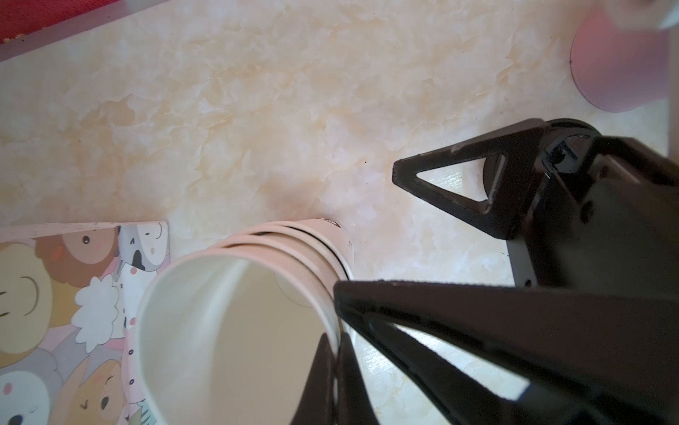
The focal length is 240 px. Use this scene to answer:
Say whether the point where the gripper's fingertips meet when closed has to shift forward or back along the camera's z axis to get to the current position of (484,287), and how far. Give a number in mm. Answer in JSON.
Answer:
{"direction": "back", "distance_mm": 35}

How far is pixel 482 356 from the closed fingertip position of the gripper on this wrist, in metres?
0.057

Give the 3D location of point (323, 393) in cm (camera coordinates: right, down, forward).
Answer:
(-0.3, 4.7, 6.4)

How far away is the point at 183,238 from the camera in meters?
0.252

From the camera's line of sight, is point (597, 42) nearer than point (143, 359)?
No

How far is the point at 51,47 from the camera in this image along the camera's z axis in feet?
0.802

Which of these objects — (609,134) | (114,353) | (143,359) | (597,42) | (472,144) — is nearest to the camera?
(143,359)

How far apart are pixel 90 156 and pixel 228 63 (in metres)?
0.169

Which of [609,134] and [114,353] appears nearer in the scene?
[114,353]

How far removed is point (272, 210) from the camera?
0.830 feet

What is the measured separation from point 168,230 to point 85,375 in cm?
12.5

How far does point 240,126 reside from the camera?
250 millimetres

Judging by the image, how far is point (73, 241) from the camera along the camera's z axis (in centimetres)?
15.7

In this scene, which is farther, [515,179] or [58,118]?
[58,118]

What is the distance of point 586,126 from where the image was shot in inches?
8.10

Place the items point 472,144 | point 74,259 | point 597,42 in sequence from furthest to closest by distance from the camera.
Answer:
1. point 597,42
2. point 74,259
3. point 472,144

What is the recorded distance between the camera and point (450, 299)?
0.060 meters

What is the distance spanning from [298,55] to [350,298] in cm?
25.1

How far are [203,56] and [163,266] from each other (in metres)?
0.206

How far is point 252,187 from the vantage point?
25.2 centimetres

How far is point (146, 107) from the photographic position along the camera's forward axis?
248 millimetres

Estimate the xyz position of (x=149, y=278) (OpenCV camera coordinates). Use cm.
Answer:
(-17.0, 6.1, 21.9)

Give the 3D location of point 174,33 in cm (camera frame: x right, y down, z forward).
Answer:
(-16.5, -16.8, 24.7)

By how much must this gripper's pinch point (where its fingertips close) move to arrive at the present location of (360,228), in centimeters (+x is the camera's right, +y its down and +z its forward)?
(2.9, -3.0, 16.1)

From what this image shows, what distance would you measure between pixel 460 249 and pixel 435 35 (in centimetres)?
21.5

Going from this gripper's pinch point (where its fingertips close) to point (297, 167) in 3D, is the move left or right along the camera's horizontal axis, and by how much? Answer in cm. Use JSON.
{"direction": "left", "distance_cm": 3.8}

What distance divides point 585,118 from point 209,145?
405 millimetres
